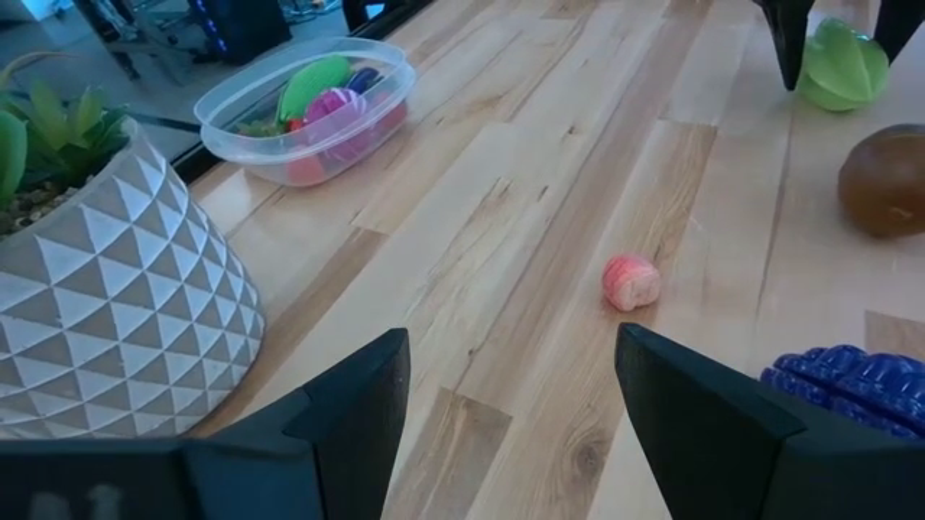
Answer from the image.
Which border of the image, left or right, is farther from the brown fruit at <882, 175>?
left
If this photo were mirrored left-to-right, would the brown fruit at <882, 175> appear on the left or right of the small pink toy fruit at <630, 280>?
left
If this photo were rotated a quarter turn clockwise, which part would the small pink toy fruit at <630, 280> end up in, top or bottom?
bottom
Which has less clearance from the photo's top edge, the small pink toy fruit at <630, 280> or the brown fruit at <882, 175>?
the brown fruit
